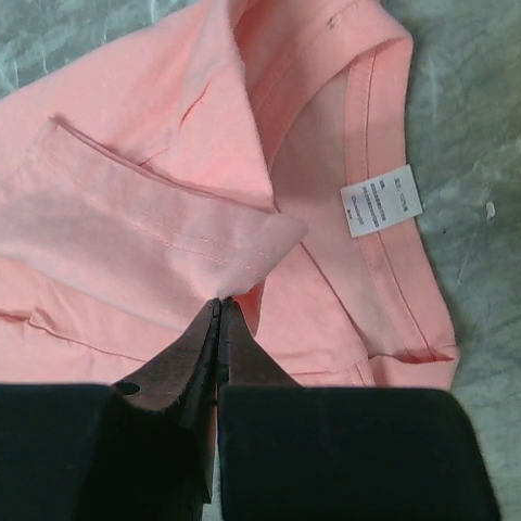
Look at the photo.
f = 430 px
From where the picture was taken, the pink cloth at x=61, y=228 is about 22.6 centimetres away.
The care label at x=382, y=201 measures 3.4 centimetres across.
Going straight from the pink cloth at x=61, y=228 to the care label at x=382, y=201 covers 16.5 centimetres.
